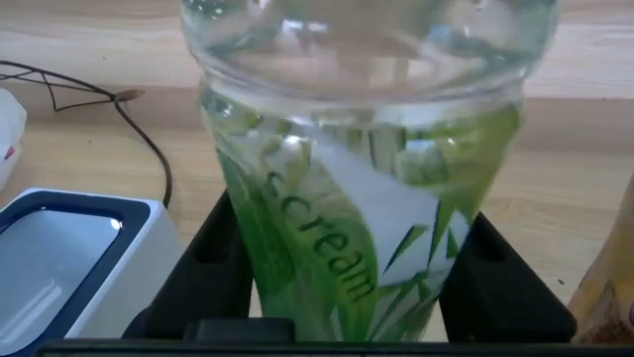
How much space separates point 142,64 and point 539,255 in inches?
21.39

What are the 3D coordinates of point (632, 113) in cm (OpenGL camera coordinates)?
(33.9, 6.8, -34.4)

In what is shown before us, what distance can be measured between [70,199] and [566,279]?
0.963 ft

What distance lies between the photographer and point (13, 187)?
302mm

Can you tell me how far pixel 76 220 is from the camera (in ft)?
0.542

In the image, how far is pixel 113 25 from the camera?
1.492ft

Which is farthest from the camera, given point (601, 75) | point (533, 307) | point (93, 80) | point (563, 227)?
point (93, 80)

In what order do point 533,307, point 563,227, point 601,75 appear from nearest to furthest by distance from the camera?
1. point 533,307
2. point 563,227
3. point 601,75

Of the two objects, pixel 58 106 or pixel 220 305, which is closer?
pixel 220 305

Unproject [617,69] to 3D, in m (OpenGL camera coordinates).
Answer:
(0.336, 0.119, -0.358)

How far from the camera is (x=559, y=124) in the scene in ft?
1.097

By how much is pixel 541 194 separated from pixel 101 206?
30.6 centimetres

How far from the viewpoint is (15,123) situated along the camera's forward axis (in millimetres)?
260

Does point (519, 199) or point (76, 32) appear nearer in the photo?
point (519, 199)

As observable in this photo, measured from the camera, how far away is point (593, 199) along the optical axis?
0.815ft

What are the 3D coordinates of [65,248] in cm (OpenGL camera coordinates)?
(-12.0, -3.4, -15.3)

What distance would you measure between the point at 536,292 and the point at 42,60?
2.261ft

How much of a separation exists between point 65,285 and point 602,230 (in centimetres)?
32.2

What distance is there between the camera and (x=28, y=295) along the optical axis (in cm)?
13.7

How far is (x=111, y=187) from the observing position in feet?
0.966

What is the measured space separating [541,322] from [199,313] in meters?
0.069

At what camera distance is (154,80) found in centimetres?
50.0

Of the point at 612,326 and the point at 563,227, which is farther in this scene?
the point at 563,227
